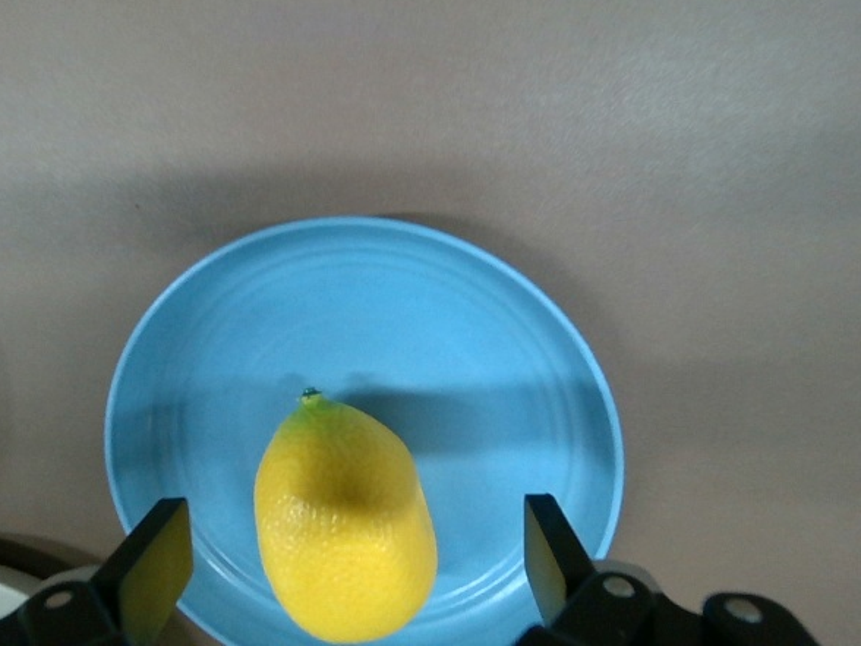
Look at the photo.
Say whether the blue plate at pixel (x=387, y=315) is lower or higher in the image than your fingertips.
higher
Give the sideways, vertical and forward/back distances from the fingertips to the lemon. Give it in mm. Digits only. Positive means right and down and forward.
[-4, +24, +15]
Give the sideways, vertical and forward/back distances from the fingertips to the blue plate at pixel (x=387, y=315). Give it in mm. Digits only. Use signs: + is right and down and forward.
[+8, -45, +64]
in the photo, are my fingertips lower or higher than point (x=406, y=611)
higher
